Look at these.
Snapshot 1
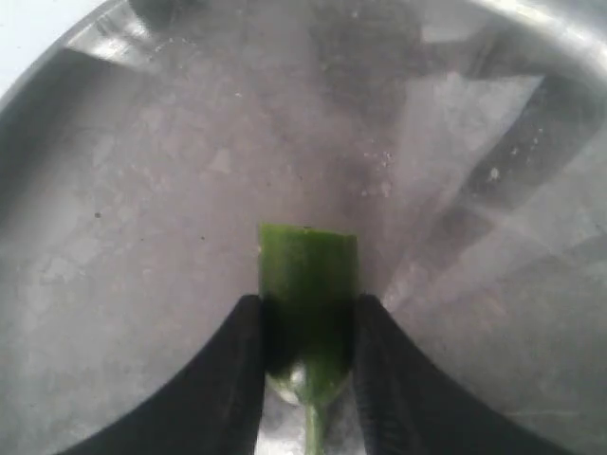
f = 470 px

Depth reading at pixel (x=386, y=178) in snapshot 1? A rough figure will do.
approximately 0.16 m
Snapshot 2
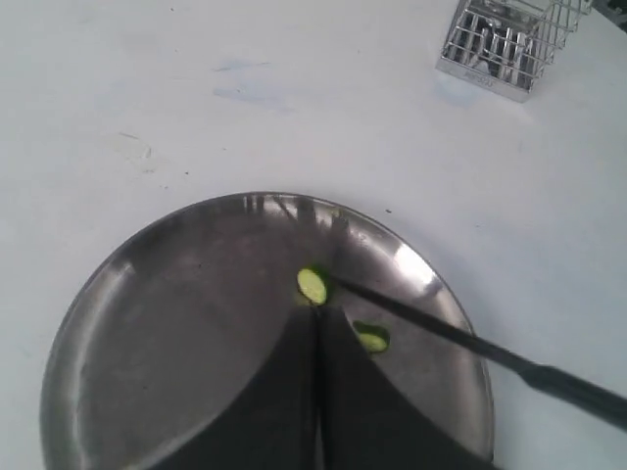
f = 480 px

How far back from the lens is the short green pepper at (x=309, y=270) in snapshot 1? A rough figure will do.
approximately 0.11 m
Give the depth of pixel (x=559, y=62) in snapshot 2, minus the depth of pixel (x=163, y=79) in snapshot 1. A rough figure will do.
0.43 m
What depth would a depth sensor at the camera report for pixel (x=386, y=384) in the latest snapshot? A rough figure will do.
approximately 0.08 m
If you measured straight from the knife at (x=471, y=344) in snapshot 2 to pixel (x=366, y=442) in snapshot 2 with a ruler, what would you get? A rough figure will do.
approximately 0.29 m
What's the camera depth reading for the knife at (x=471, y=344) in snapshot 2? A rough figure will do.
approximately 0.33 m
